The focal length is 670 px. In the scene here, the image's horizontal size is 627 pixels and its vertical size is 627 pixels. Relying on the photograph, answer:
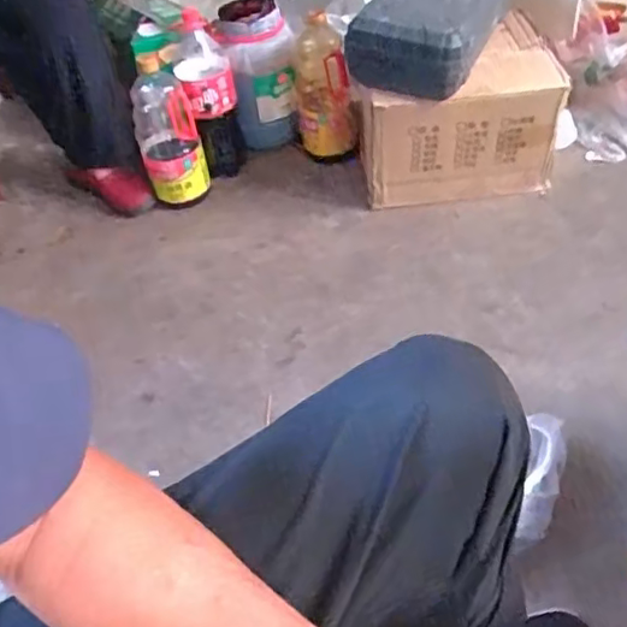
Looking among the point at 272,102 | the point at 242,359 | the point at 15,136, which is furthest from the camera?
the point at 15,136

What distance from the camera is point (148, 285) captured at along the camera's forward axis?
121.9 centimetres

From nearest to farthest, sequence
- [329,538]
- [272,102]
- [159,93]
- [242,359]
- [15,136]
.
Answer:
[329,538] < [242,359] < [159,93] < [272,102] < [15,136]

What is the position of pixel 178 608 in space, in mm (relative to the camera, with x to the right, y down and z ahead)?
(-63, 139, 322)

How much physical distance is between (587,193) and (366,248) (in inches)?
17.27

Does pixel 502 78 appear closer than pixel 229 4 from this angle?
Yes

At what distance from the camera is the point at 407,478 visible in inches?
14.59

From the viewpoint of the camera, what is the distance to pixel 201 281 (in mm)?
1171

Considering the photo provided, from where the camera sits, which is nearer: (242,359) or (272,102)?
(242,359)

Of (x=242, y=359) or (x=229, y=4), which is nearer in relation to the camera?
(x=242, y=359)

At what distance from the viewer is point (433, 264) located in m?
1.246

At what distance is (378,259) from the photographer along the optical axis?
1.130 meters

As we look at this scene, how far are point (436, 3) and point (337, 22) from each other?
0.349 m

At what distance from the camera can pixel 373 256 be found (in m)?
1.130

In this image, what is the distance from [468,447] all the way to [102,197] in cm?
107.3

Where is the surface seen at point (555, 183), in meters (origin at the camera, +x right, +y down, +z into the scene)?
(0.461, -0.248, 1.253)

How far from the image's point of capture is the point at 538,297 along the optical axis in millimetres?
1208

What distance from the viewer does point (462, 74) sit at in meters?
1.032

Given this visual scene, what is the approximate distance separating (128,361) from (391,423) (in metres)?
0.790

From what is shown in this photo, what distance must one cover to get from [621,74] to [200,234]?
2.806ft

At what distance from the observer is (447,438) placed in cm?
37.6

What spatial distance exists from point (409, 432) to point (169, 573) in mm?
145

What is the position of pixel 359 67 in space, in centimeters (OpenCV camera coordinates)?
(8.0, -43.0, 116.2)
